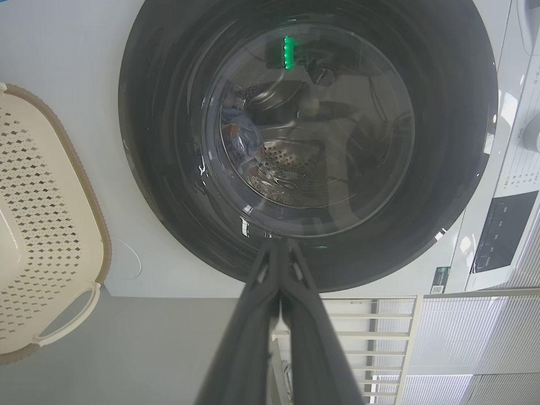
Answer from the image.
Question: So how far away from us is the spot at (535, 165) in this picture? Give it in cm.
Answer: ~38.5 centimeters

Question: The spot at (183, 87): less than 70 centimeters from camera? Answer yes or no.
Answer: yes

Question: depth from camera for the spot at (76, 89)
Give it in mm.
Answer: ~403 millimeters

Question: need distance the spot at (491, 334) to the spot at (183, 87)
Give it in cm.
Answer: ~105.5 centimeters

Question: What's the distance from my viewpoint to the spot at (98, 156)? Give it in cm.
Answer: ~44.6 centimeters

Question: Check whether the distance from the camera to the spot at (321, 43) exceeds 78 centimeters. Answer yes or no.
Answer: no

